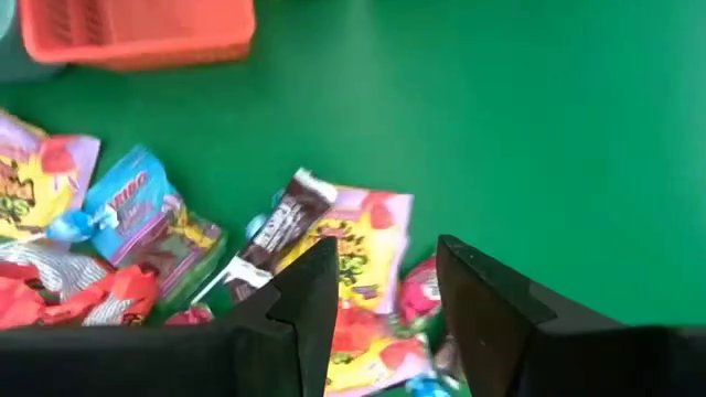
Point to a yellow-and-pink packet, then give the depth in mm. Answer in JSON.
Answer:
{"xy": [356, 244], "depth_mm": 228}

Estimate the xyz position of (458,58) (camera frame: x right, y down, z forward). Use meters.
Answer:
(0.077, -0.099, 0.255)

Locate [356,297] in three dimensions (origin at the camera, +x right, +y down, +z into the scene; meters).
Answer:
(0.004, 0.062, 0.222)

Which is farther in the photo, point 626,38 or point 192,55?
point 626,38

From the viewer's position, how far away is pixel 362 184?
0.249 metres

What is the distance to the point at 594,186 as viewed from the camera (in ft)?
0.864

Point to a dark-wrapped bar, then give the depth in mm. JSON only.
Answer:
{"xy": [279, 229], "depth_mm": 216}

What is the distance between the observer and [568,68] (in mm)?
262

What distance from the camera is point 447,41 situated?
0.835ft

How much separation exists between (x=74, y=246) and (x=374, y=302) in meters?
0.192

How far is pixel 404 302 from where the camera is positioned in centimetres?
23.1

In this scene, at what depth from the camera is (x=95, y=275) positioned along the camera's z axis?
21.9cm

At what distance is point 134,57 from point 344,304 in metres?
0.184

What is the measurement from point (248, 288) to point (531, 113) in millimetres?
230

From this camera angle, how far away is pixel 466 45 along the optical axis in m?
0.256

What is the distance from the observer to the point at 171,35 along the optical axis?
0.769ft

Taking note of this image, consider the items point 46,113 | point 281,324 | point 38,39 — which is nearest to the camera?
point 281,324

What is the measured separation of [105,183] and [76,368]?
0.229 metres

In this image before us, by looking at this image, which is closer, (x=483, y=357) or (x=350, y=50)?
(x=483, y=357)
